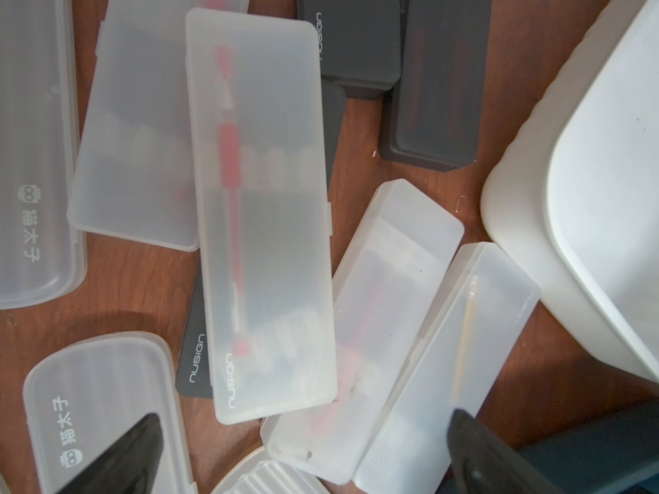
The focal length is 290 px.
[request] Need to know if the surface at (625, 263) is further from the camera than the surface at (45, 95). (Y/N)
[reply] Y
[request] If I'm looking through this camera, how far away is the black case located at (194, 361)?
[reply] 165 millimeters
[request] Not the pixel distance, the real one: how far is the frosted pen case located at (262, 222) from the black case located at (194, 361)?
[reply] 87 millimeters
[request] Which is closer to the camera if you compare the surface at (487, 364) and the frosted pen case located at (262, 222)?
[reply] the frosted pen case located at (262, 222)
